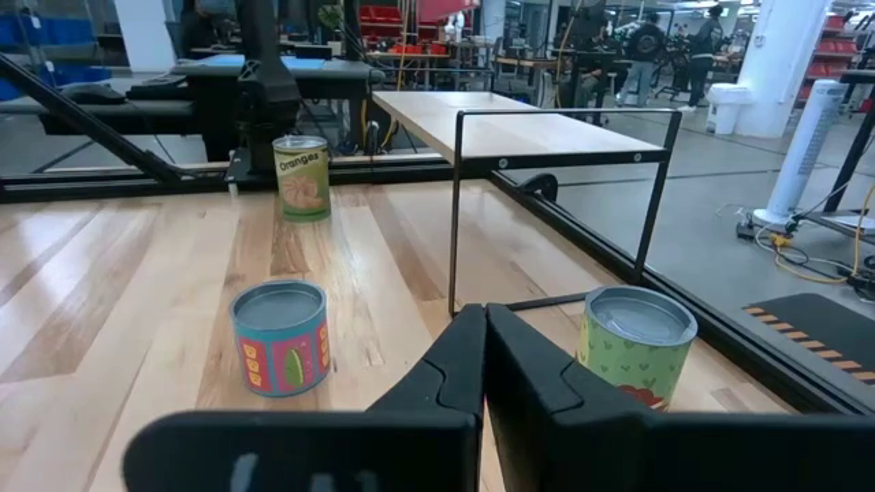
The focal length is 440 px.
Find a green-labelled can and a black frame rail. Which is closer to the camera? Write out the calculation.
Green-labelled can: at (639, 328), depth ~ 27.0 cm
Black frame rail: at (479, 164), depth ~ 33.9 cm
Depths: 27.0 < 33.9
Closer to the camera: green-labelled can
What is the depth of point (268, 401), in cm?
30.4
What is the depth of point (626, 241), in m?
2.661
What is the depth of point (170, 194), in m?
0.654
